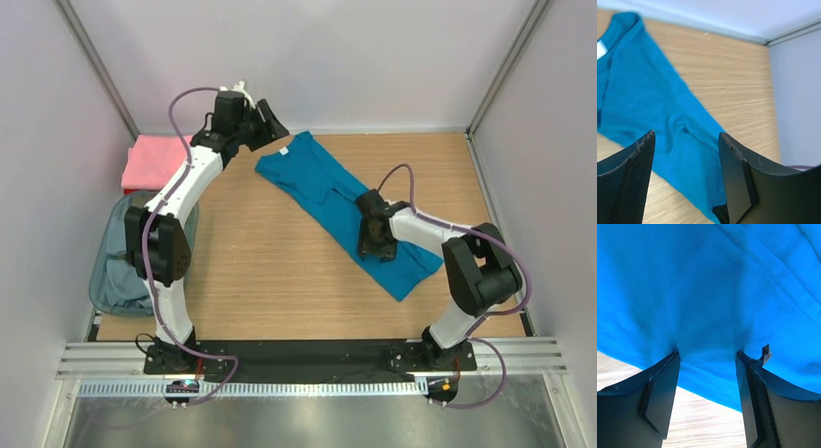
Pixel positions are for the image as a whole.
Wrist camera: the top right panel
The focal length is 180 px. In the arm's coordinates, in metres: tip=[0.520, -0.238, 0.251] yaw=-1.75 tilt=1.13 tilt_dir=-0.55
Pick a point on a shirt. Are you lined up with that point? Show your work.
Shirt: pixel (635, 102)
Going straight down, the gripper lands at: (611, 135)
Gap right in the image ≈ 0.041 m
Gap up in the image ≈ 0.064 m
Image right, in the arm's axes = (cos(yaw), sin(yaw)) = (cos(-1.75), sin(-1.75)) = (-0.178, -0.984)
Image up, in the arm's axes = (-sin(yaw), cos(yaw)) = (0.984, -0.178)
Move = gap right × image right + gap up × image up = 0.041 × (-0.178, -0.984) + 0.064 × (0.984, -0.178) = (0.056, -0.052) m
Target = tip + move = (0.520, -0.238) + (0.056, -0.052) = (0.576, -0.290) m
Distance to move = √(0.056² + (-0.052)²) = 0.076 m
Lined up (within 0.02 m)? 0.076 ≥ 0.02, so no
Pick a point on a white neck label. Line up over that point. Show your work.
White neck label: pixel (597, 50)
Going straight down, the gripper lands at: (611, 135)
Gap right in the image ≈ -0.033 m
Gap up in the image ≈ 0.153 m
Image right, in the arm's axes = (cos(yaw), sin(yaw)) = (cos(-1.75), sin(-1.75)) = (-0.178, -0.984)
Image up, in the arm's axes = (-sin(yaw), cos(yaw)) = (0.984, -0.178)
Move = gap right × image right + gap up × image up = -0.033 × (-0.178, -0.984) + 0.153 × (0.984, -0.178) = (0.156, 0.005) m
Target = tip + move = (0.520, -0.238) + (0.156, 0.005) = (0.676, -0.233) m
Distance to move = √(0.156² + 0.005²) = 0.156 m
Lined up before moving (within 0.02 m)? 0.156 ≥ 0.02, so no
